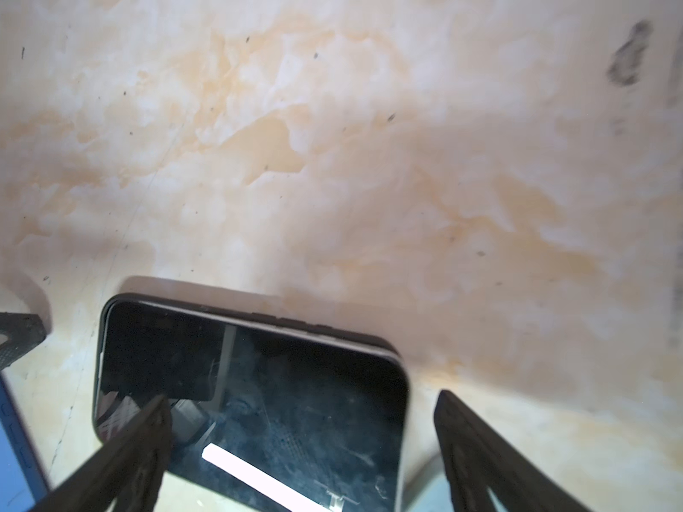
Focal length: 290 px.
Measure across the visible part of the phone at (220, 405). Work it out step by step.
Physical span: about 15.5 cm
Opposite edges: (95, 385), (403, 435)
Span in pixels = sqrt((403 - 95)^2 + (435 - 385)^2) = 312 px
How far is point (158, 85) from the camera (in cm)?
15.0
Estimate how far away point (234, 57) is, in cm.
14.1
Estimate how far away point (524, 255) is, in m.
0.113
